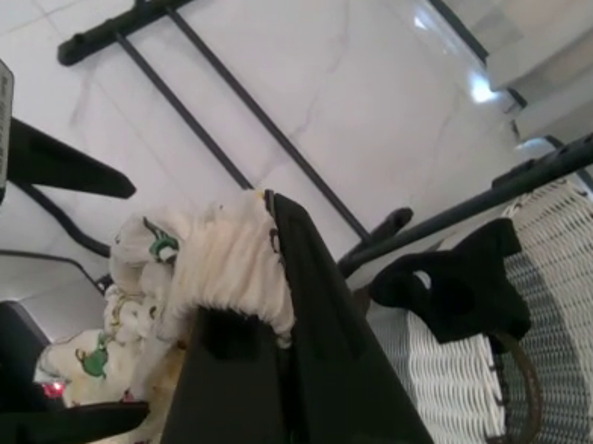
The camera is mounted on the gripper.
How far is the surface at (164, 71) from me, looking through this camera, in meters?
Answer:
Roughly 1.046 meters from the viewpoint.
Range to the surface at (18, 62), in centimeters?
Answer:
Its depth is about 91.8 centimeters.
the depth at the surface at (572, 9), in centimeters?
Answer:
The depth is 121.2 centimeters.
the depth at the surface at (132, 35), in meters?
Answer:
Its depth is about 1.041 meters.
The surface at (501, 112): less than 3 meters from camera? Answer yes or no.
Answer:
Yes
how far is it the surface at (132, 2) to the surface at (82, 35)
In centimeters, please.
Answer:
I get 17.5 centimeters.
